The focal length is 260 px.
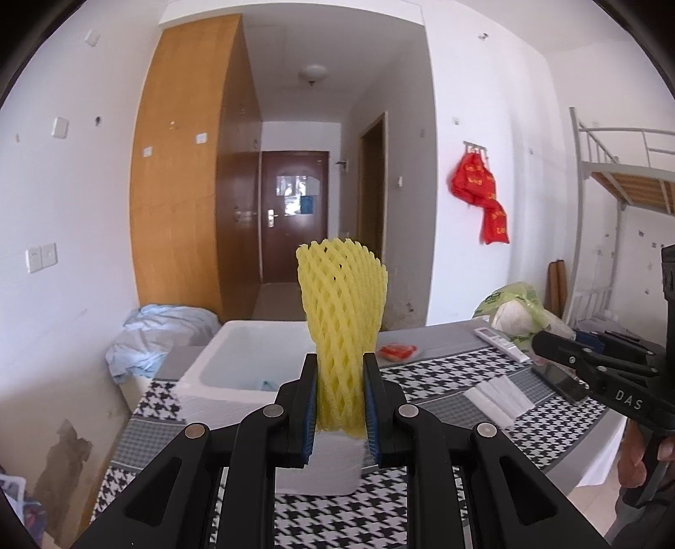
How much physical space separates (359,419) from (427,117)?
5.946ft

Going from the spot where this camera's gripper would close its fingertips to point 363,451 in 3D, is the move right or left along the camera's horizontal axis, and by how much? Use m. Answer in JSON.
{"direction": "right", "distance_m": 0.024}

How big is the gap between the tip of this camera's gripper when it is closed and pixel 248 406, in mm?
115

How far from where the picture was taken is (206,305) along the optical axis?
4.621 feet

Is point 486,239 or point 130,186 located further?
point 486,239

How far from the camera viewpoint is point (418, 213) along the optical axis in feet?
5.368

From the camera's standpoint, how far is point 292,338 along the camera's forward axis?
0.351 metres

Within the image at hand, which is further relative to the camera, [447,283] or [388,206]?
[388,206]

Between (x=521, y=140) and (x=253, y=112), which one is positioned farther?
(x=253, y=112)

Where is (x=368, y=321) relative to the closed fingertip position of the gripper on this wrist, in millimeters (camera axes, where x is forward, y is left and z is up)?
(3, -15, 21)

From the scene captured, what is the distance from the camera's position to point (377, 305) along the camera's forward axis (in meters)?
0.146

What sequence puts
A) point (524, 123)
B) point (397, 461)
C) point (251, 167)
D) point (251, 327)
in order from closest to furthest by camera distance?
point (397, 461), point (251, 327), point (524, 123), point (251, 167)

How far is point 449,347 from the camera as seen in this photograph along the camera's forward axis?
0.608 m

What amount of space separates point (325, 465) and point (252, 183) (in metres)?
3.133

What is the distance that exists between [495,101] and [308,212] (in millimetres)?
3002

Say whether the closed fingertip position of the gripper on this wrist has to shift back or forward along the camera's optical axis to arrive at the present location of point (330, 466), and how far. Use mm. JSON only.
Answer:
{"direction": "forward", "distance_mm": 94}

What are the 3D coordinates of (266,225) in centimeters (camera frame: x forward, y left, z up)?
(369.6, 109.2, 102.4)

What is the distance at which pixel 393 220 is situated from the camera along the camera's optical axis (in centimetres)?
202.6

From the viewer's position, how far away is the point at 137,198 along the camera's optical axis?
3.660ft

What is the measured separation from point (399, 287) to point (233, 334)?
179.5 centimetres

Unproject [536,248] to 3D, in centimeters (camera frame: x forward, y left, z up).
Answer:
(169.3, -164.5, 38.6)

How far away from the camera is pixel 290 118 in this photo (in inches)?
126.11

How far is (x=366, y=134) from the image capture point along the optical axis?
2.443 metres

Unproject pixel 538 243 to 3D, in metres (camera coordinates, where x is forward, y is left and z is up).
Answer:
(1.686, -1.673, 0.427)

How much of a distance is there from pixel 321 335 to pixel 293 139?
161.52 inches

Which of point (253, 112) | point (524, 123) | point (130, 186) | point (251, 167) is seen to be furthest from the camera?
point (251, 167)

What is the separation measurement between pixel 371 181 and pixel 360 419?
294.0 cm
